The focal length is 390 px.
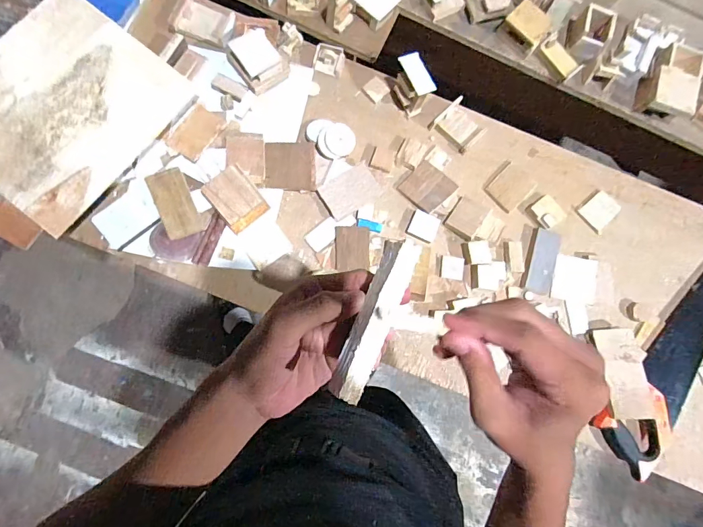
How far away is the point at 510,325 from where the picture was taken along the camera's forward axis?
228mm

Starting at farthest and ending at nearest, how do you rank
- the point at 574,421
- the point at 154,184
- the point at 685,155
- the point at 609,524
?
1. the point at 609,524
2. the point at 685,155
3. the point at 154,184
4. the point at 574,421

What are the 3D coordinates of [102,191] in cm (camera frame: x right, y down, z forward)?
(-42.0, -12.1, 66.6)

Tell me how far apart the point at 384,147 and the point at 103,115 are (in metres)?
0.491

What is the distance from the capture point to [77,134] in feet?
2.154

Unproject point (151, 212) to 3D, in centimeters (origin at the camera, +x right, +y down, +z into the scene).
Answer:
(-34.7, -9.0, 68.4)

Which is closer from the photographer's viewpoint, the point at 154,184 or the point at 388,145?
the point at 154,184

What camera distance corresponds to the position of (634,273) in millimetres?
747

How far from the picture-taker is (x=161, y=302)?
1394 mm

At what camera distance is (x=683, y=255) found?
763 mm

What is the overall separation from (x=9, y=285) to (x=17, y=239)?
0.954m

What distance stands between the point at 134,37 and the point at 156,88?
0.109 m

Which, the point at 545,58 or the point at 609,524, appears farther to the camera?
the point at 609,524

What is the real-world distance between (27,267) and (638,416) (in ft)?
5.793

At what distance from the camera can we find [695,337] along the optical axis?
0.736 meters

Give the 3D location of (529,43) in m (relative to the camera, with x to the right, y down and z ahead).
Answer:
(0.343, -0.426, 0.753)

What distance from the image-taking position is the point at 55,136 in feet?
2.138

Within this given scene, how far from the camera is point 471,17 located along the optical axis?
768 millimetres

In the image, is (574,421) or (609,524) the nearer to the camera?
(574,421)

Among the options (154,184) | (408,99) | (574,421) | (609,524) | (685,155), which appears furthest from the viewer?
(609,524)

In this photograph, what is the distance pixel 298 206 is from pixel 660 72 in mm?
711

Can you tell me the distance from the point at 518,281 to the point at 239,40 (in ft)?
2.166

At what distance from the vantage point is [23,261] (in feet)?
4.458
